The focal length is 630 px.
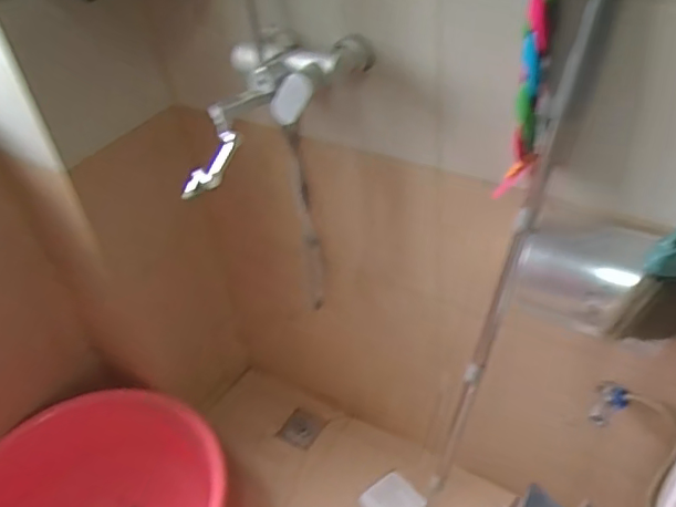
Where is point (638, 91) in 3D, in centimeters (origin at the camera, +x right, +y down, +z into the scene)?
(37.1, -20.0, 77.8)

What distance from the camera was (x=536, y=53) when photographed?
0.784 metres

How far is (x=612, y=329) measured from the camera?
28.72 inches

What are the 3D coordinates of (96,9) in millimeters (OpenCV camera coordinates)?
(-432, -437, 1139)

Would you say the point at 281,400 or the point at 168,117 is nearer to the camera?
the point at 168,117

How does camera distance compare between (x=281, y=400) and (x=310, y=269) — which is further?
(x=281, y=400)

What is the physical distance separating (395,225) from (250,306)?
63.1 cm

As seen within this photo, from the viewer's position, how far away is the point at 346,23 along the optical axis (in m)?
0.981

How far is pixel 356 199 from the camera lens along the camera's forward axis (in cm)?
114.8

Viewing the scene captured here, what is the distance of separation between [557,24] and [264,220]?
83.0 centimetres

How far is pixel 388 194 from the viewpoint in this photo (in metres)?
1.135

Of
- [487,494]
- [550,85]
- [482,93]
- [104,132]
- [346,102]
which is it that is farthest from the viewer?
[487,494]

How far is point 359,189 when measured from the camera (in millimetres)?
1133

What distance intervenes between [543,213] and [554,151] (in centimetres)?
8.8

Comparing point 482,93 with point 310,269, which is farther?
point 310,269

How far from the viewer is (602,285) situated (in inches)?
33.35

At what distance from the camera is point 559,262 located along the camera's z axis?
887 millimetres

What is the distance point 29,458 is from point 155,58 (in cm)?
95.6

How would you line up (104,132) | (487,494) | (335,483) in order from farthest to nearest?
(335,483) > (487,494) > (104,132)

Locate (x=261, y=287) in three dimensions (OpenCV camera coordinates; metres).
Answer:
(-0.194, 0.086, 1.616)

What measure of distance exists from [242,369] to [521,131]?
115.4cm

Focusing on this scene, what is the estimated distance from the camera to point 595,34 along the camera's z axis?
30.50 inches

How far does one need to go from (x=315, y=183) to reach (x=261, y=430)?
2.632 ft
